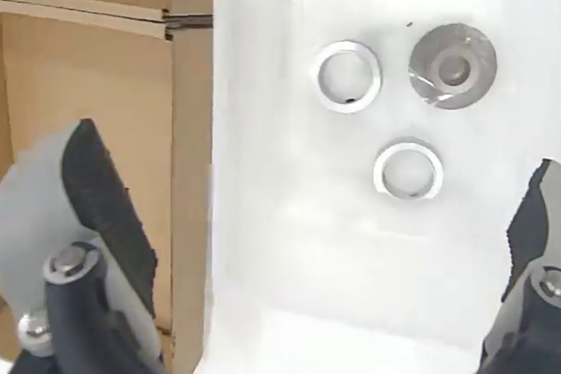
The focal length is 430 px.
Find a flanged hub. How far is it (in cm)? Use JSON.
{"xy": [453, 68], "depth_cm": 26.5}
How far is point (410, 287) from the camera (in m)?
0.335
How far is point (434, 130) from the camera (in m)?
0.299
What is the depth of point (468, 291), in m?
0.326
